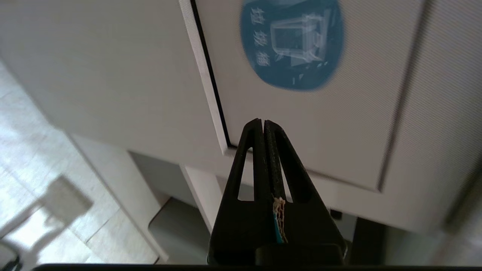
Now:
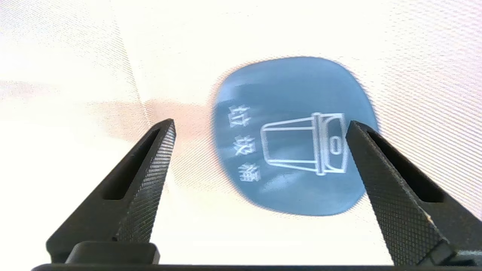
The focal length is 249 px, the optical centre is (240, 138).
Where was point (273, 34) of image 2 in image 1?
out of view
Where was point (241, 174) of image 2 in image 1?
[259, 60]
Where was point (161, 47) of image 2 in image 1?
out of view
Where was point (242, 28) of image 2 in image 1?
out of view
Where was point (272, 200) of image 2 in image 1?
[276, 79]
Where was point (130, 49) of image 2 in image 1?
out of view
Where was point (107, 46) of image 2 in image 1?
out of view
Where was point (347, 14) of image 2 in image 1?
out of view
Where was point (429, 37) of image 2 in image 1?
out of view
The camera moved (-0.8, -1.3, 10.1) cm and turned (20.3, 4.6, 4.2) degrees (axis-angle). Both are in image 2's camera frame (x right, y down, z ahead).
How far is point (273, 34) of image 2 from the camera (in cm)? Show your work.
Match in image 1: out of view, so can't triangulate
Estimated depth ≈ 13.8 cm
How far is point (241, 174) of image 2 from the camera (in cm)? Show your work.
Match in image 1: (259, 60)
Lens distortion: small
With the camera's turn undone = (259, 60) rotated by (-20.3, -4.6, -4.2) degrees = (236, 150)
Disparity in y = 150 - 174 = -24 px
Pixels from centre = 150 - 138 = 12 px
Depth = (focal length · move down - pixels from centre · move ahead) / disparity = (249 · (-1.3) - 12 · 10.1) / (-24) = (-323.7 - 121.2) / (-24) = -444.9 / (-24) = 18.5 cm
